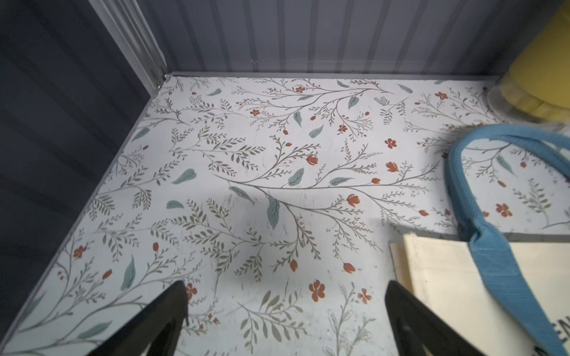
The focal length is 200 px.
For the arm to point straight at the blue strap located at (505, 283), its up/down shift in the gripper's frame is 3.1 inches down.
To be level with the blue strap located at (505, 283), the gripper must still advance 2.4 inches.
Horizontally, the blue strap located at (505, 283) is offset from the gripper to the right.
